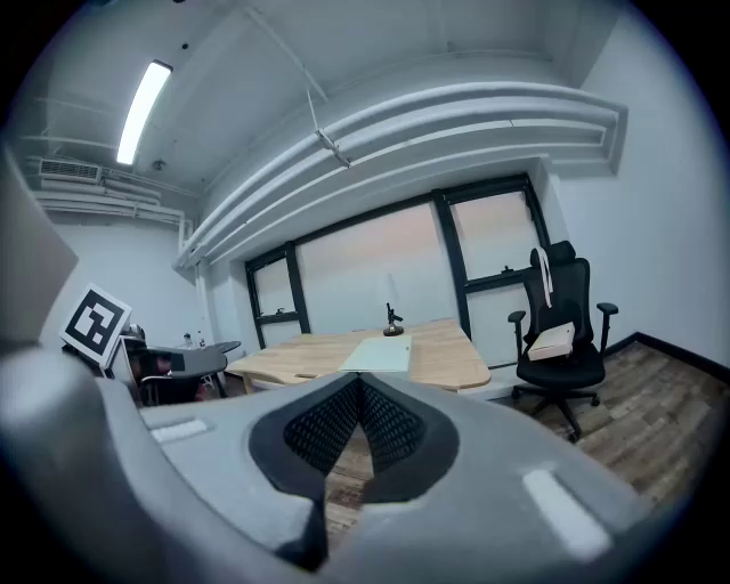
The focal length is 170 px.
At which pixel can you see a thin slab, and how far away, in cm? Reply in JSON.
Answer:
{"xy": [379, 355], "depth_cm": 62.0}

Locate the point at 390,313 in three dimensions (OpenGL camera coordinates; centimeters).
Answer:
(16.8, -14.2, -104.5)

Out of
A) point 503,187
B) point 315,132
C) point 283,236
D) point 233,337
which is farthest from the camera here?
point 233,337

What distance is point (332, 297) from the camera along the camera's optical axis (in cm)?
181.2

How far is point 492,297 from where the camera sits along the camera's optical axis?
1.253 m

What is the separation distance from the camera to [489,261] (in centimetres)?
125.0

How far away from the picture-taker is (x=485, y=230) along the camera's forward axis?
1.243 m

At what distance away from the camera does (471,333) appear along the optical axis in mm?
1329

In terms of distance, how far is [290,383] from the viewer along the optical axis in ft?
2.043

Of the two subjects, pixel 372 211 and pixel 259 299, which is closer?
pixel 372 211

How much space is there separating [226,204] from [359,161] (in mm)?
1161

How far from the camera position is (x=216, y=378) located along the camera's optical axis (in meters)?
1.455

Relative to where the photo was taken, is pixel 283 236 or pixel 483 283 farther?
pixel 283 236

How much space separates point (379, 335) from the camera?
1074mm

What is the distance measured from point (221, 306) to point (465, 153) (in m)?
3.345

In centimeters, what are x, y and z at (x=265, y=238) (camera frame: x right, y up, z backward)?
(-108.2, 56.5, -172.2)

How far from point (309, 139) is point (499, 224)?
1.557 m

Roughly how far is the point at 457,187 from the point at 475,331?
1243 millimetres
